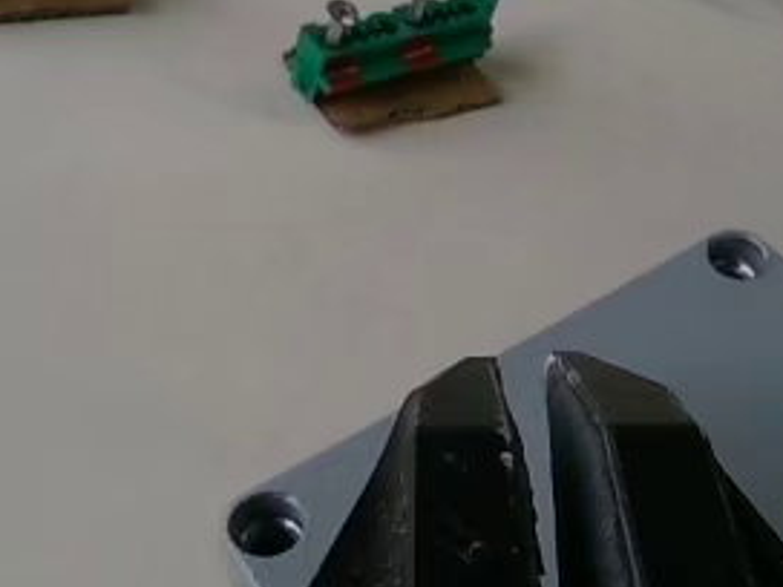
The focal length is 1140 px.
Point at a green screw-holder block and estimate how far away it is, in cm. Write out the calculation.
Position in the image: (384, 50)
Edge pixels: (291, 66), (491, 21)
Size in the image = sqrt((491 - 291)^2 + (66 - 21)^2) = 205 px
True size ≈ 4.4 cm
Distance = focal length * true size / size in the image = 1140 * 4.4 / 205 = 24.5 cm
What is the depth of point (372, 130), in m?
0.232
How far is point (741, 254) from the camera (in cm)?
13.7
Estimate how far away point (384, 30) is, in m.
0.232
